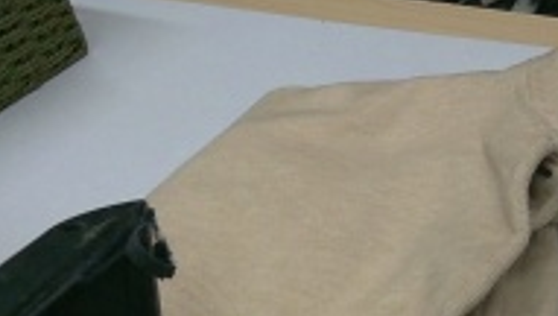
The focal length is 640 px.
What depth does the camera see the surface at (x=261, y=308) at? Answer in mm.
273 millimeters or so.

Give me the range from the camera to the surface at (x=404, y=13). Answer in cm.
Its depth is about 57.9 centimeters.

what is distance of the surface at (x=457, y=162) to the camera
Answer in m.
Somewhere near 0.301 meters.

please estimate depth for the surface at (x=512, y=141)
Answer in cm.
I'd estimate 27.0 centimeters.

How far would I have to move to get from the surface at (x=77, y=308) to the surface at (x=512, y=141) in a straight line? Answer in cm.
Just about 23.9 centimeters.

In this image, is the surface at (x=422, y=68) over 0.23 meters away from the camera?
Yes

